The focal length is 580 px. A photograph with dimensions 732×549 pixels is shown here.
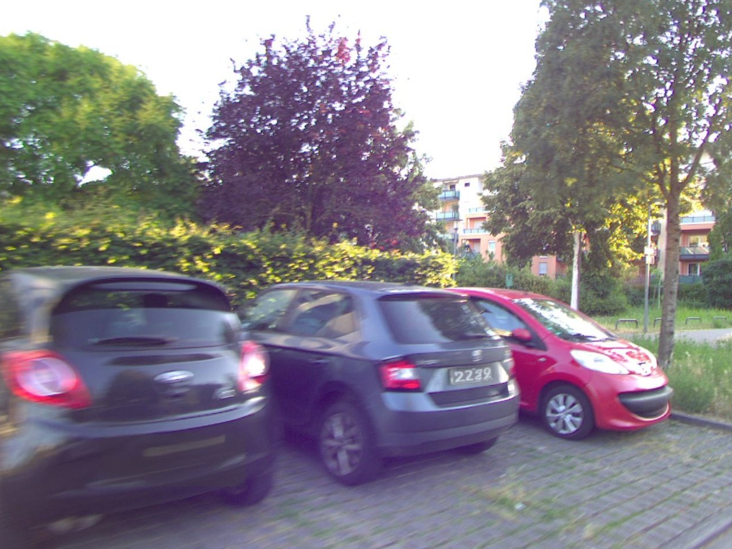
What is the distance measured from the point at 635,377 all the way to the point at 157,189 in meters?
10.3

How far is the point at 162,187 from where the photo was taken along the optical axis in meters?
12.7

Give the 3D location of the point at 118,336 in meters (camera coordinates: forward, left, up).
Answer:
(2.99, 1.27, -0.31)

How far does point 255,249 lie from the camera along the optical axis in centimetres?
998

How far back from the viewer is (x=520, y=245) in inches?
893

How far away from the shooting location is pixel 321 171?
14.2 meters

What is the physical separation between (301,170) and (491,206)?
12071 millimetres

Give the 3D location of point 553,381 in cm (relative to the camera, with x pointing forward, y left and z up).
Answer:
(617, -203, -111)

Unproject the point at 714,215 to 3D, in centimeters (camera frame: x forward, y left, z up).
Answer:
(5653, -3438, 561)

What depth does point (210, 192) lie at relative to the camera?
1357 cm

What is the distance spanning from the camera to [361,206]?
13.6 metres

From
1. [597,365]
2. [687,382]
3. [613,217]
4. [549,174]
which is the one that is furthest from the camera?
[613,217]

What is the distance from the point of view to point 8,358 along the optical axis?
2989mm

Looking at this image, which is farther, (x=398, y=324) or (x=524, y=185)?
(x=524, y=185)

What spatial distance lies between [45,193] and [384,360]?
9.45 meters

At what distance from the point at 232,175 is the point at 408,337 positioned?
342 inches

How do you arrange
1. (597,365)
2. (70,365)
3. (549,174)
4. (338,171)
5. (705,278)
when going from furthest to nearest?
(705,278) → (338,171) → (549,174) → (597,365) → (70,365)

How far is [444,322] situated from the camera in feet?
14.3

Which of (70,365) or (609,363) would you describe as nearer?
(70,365)

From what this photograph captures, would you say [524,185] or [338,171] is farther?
[338,171]

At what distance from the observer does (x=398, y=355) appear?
3.99m

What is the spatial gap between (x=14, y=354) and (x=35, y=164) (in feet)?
30.5

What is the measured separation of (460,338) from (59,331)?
267 centimetres
